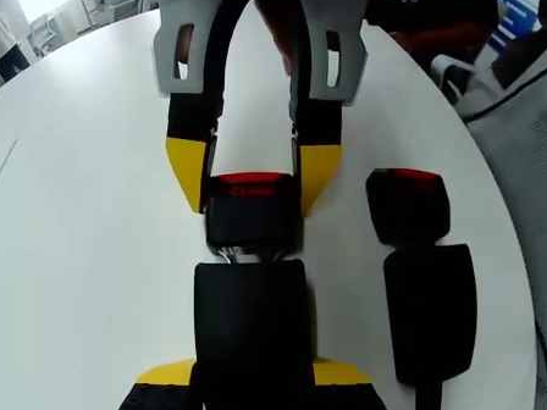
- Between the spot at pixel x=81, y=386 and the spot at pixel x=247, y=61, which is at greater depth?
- the spot at pixel x=247, y=61
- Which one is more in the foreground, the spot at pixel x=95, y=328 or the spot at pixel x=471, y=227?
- the spot at pixel x=95, y=328
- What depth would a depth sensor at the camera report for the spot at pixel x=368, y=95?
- about 225 mm
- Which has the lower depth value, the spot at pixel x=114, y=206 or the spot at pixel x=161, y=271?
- the spot at pixel x=161, y=271
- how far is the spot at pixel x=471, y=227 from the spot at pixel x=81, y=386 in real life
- about 294 mm
